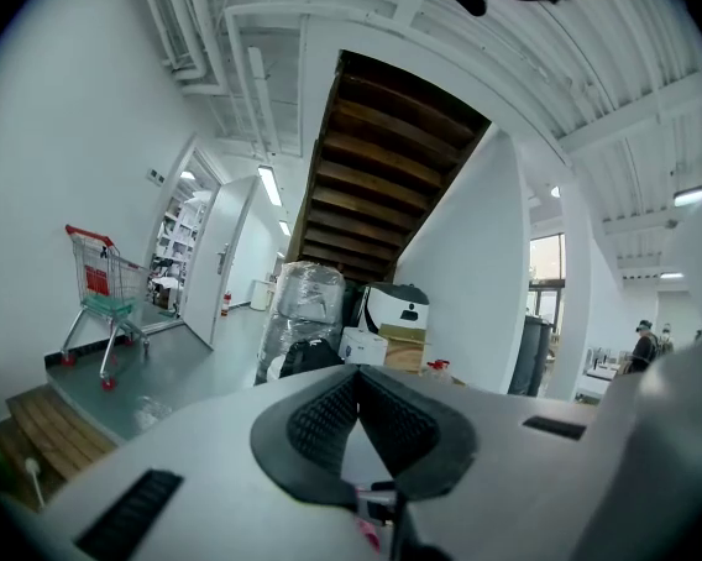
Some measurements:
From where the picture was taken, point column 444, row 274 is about 1.61 m away.
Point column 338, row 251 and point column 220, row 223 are 1.51 m apart.
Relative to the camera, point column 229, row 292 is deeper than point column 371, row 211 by 1.39 m.
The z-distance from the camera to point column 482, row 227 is 1.23 m.
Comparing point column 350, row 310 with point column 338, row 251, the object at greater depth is point column 338, row 251.
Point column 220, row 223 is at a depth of 1.93 m.
